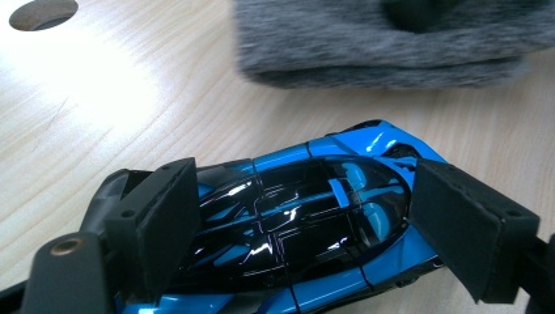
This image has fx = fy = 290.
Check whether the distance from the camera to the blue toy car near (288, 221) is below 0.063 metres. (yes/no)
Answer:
no
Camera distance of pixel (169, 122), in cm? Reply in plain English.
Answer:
Looking through the camera, pixel (169, 122) is about 16.5 centimetres away.
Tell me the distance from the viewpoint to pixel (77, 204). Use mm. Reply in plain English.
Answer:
Measured from the camera, pixel (77, 204) is 137 millimetres away.
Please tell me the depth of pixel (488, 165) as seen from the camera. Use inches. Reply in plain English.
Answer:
Pixel (488, 165) appears at a camera distance of 5.8 inches.
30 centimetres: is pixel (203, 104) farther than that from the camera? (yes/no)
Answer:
no
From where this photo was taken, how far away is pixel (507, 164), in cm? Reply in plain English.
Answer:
The z-distance from the camera to pixel (507, 164) is 14.9 centimetres.
